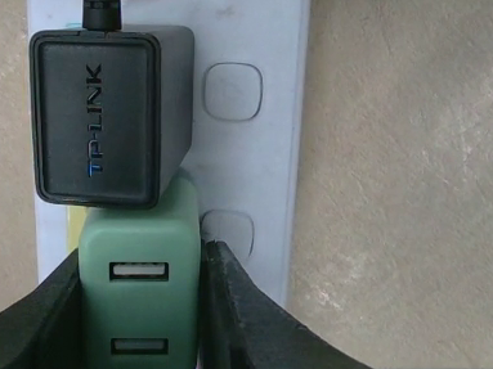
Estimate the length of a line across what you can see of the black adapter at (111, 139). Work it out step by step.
Physical size ≈ 3.4 cm
Endpoints: (111, 32), (111, 207)
Apparent size = 207 - 32 = 175 px
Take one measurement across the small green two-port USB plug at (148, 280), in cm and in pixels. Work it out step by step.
Physical size ≈ 2.5 cm
Endpoints: (81, 280), (198, 280)
Apparent size = 198 - 81 = 117 px
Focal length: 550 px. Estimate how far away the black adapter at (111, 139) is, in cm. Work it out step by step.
Distance from the camera = focal length · physical size / apparent size = 550 · 3.4 / 175 = 10.7 cm
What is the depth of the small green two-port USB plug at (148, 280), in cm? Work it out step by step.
Distance from the camera = focal length · physical size / apparent size = 550 · 2.5 / 117 = 11.8 cm
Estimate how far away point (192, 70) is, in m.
0.146
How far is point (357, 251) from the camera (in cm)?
18.6
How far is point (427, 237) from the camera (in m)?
0.180
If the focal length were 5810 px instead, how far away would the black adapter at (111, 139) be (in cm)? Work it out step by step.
Distance from the camera = focal length · physical size / apparent size = 5810 · 3.4 / 175 = 112.9 cm
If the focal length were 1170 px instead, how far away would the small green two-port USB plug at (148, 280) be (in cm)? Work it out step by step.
Distance from the camera = focal length · physical size / apparent size = 1170 · 2.5 / 117 = 25.0 cm
